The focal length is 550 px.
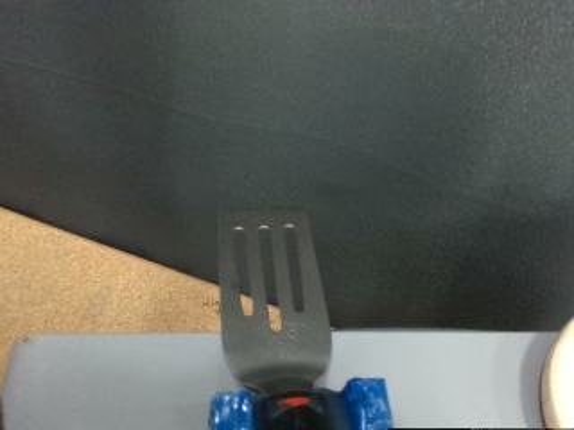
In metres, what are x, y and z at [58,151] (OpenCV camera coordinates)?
(-0.191, -0.050, 0.443)

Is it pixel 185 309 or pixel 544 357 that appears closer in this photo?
pixel 544 357

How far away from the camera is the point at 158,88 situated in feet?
1.186

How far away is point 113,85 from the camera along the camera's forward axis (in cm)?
37.2

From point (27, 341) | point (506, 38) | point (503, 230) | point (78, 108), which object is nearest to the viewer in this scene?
point (27, 341)

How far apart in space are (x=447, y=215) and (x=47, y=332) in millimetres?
336

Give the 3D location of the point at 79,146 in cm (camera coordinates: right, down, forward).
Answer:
(-16.9, -5.3, 43.0)

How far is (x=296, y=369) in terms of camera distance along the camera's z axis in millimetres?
197

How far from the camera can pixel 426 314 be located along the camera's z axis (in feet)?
1.455

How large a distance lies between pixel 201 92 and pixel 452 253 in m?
0.203

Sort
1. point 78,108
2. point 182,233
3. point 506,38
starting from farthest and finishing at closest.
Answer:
point 182,233
point 78,108
point 506,38

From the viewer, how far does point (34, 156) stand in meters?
0.458

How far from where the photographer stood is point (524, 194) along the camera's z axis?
330 millimetres

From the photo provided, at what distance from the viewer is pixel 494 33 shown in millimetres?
268

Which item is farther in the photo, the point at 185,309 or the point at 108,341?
the point at 185,309

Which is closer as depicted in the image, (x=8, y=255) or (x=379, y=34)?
(x=379, y=34)

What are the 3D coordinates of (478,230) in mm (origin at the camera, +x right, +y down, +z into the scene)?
(119, 11, 362)

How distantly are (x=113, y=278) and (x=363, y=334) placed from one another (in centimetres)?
34.1

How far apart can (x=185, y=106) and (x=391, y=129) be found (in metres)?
0.138

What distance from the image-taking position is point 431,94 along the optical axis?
0.302 metres

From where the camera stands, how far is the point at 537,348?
0.217m

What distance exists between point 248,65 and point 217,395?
22.4cm

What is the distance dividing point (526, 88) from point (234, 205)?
0.222m
